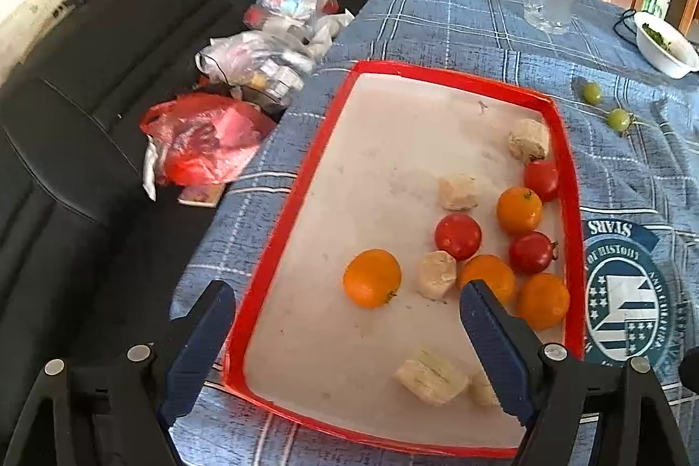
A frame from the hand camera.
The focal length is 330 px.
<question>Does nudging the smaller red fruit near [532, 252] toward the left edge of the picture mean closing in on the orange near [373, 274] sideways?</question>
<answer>yes</answer>
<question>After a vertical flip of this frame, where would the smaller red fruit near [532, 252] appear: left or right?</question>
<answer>right</answer>
